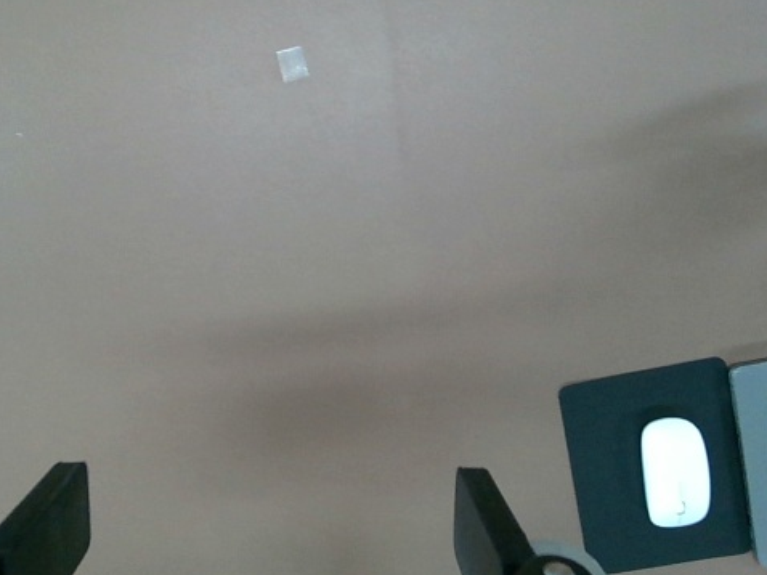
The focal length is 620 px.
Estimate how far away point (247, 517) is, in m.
0.65
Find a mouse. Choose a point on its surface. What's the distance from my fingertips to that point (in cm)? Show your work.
Where the fingertips would meet: at (274, 480), depth ~ 16.4 cm
Mouse: at (673, 453), depth ~ 59.4 cm
Ahead = object depth - fingertip depth = 59.4 - 16.4 = 43.0 cm
Right of the fingertips ~ 35.7 cm
Down from the fingertips ~ 13.9 cm
Total distance = sqrt(ahead**2 + right**2 + down**2) = sqrt(43.0**2 + 35.7**2 + 13.9**2) = 57.6 cm
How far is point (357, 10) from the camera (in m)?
0.58
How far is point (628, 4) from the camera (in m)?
0.56
